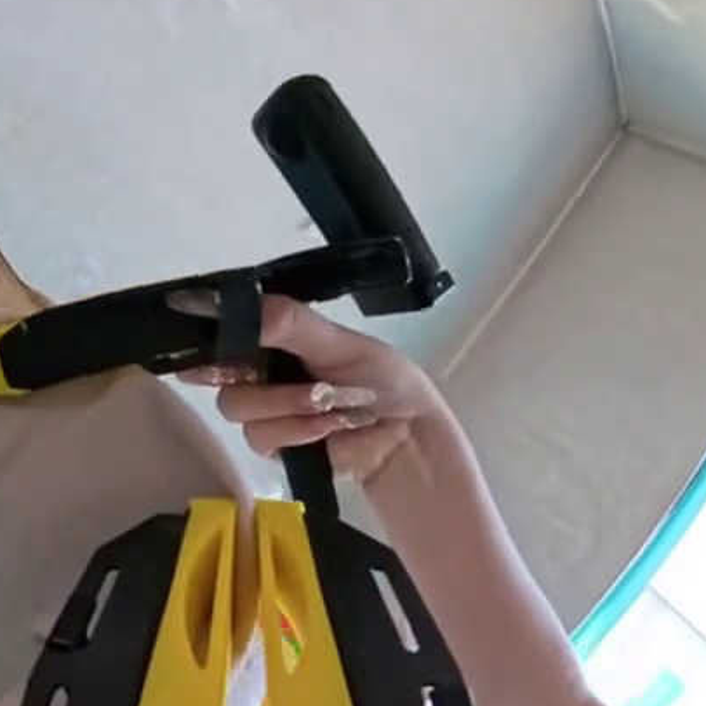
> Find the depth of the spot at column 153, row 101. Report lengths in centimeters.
Roughly 89.6cm.
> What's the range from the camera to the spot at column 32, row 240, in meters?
Roughly 0.832m.
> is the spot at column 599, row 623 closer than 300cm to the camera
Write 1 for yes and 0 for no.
1
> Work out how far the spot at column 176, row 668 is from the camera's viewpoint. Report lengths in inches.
Roughly 2.4in.
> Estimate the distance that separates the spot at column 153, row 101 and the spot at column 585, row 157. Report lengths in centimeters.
Roughly 209.2cm.
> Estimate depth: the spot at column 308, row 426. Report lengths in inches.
Roughly 7.7in.
